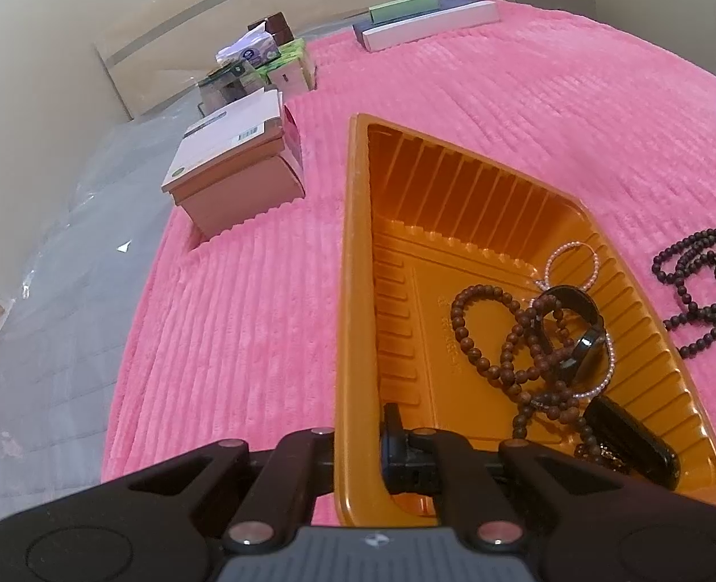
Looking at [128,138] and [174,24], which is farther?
[174,24]

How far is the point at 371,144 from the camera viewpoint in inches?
10.49

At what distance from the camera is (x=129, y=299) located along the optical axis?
52.0cm

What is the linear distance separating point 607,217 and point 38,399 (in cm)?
72.9

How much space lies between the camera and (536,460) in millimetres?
82

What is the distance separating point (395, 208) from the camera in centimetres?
29.2

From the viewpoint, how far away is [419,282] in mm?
260

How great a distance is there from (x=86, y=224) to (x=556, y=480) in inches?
40.18

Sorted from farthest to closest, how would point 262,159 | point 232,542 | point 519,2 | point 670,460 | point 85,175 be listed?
1. point 519,2
2. point 85,175
3. point 262,159
4. point 670,460
5. point 232,542

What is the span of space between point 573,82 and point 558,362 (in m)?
0.523

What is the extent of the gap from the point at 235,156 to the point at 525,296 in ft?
1.188

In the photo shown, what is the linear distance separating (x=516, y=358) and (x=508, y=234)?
11.0cm

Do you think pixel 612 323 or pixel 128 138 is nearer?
pixel 612 323

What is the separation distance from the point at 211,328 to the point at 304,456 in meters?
0.345

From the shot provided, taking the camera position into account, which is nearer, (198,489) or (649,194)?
(198,489)

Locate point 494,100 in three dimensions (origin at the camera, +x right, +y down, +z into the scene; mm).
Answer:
(194, -280, 547)

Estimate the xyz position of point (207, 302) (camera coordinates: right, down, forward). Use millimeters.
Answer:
(-165, 11, 440)

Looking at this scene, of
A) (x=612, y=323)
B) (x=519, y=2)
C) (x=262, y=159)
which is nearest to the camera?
(x=612, y=323)

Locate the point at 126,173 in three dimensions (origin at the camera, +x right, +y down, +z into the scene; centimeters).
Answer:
(-59.7, -31.0, 94.0)

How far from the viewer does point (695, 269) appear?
0.256 meters

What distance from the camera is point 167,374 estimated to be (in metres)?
0.386

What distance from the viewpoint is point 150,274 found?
53.2 cm

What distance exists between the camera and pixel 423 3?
930 mm
